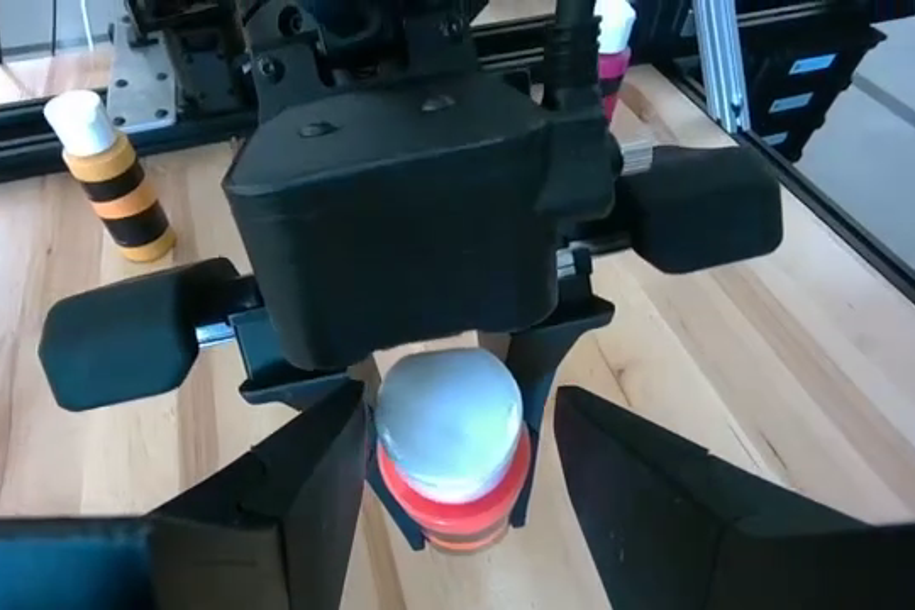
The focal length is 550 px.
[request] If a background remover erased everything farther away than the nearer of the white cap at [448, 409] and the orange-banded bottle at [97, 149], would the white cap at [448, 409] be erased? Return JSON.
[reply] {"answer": "no"}
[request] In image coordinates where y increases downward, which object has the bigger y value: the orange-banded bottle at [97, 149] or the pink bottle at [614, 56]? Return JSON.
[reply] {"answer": "the orange-banded bottle"}
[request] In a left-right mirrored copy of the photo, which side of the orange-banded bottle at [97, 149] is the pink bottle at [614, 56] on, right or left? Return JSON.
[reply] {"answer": "left"}
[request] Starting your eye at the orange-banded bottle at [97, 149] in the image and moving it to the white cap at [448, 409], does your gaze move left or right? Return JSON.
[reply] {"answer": "right"}
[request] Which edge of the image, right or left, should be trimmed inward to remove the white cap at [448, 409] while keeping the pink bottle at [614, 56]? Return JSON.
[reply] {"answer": "left"}
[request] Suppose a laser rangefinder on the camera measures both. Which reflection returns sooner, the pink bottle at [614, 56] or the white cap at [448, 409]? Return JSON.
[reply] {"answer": "the white cap"}
